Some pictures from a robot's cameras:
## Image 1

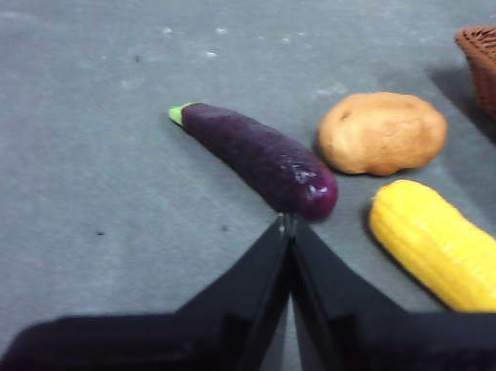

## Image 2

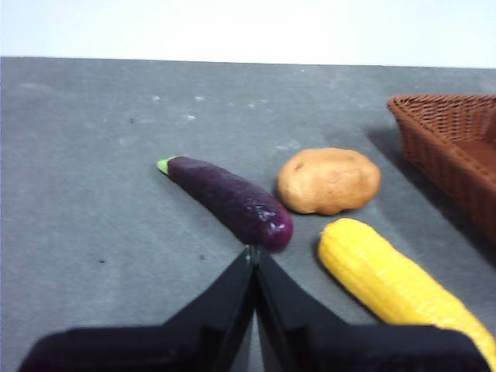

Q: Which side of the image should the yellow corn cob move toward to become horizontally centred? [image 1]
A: Left
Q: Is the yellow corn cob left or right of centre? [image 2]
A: Right
